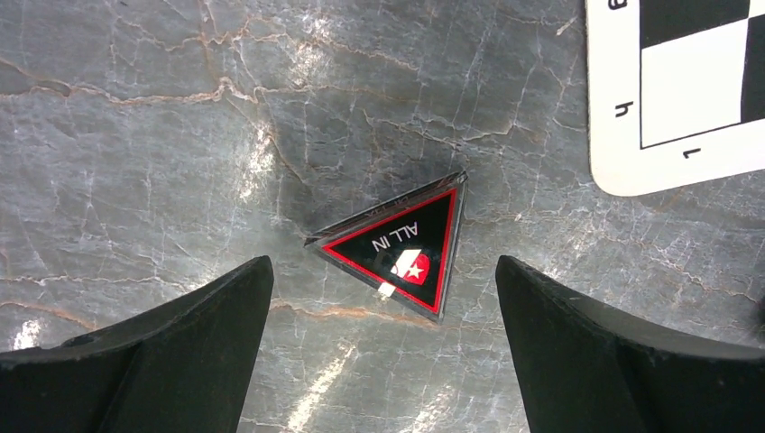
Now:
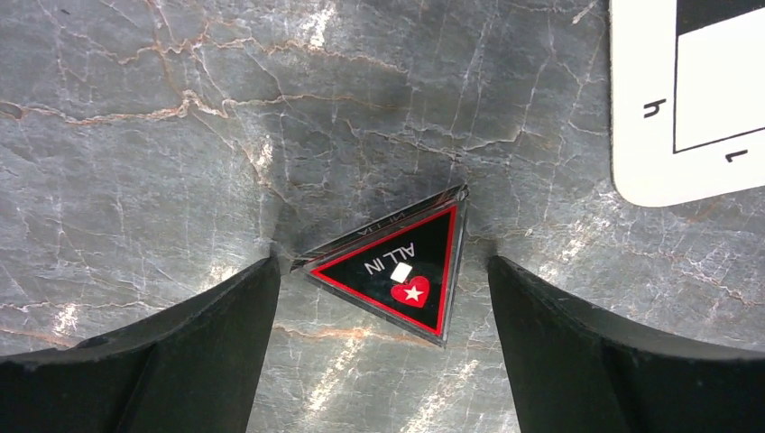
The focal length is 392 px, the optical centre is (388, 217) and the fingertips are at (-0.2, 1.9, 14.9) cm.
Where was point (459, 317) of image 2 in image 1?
[454, 297]
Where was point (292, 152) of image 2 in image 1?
[313, 137]
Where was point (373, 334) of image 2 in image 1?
[374, 313]
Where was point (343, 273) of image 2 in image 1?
[351, 250]
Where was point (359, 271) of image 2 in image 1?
[366, 248]
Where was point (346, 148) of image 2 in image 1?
[361, 134]
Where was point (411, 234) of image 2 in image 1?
[415, 213]
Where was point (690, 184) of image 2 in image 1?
[655, 176]
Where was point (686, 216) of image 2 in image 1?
[652, 207]
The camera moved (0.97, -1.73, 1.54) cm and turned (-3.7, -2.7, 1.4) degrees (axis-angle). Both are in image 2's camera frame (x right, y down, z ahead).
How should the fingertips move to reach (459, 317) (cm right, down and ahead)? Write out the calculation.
In image 1: (454, 297)
Lens distortion: small
With the camera's turn undone = (454, 297) rotated by (3.7, 2.7, -1.4) degrees = (474, 270)
Disparity in y = 270 − 317 = -47 px
Pixels from centre = 270 − 217 = 53 px
Depth = (focal length × move down − pixels from centre × move ahead) / disparity = (392 × (-1.73) − 53 × 1.54) / (-47) = (-678.16 − 81.62) / (-47) = -759.78 / (-47) = 16.2 cm
Right of the camera = (x − centre x) × depth / focal length = (459 − 388) × 16.2 / 392 = 2.9 cm
Down from the camera = (y − centre y) × depth / focal length = (317 − 217) × 16.2 / 392 = 4.1 cm
Offset = (right, down, depth) − fingertips = (2.9, 4.1, 16.2) − (-0.2, 1.9, 14.9) = (3.1, 2.2, 1.3) cm
Is that point where the fingertips would close? no
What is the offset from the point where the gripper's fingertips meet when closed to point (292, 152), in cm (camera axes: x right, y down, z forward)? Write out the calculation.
In image 1: (313, 137)
Lens distortion: small
With the camera's turn undone = (313, 137) rotated by (3.7, 2.7, -1.4) degrees = (329, 113)
Disparity in y = 113 − 152 = -39 px
Pixels from centre = 113 − 217 = -104 px
Depth = (focal length × move down − pixels from centre × move ahead) / disparity = (392 × (-1.73) − (-104) × 1.54) / (-39) = (-678.16 − (-160.16)) / (-39) = -518 / (-39) = 13.3 cm
Right of the camera = (x − centre x) × depth / focal length = (292 − 388) × 13.3 / 392 = -3.3 cm
Down from the camera = (y − centre y) × depth / focal length = (152 − 217) × 13.3 / 392 = -2.2 cm
Offset = (right, down, depth) − fingertips = (-3.3, -2.2, 13.3) − (-0.2, 1.9, 14.9) = (-3.1, -4.1, -1.6) cm
Is that point where the fingertips would close? no
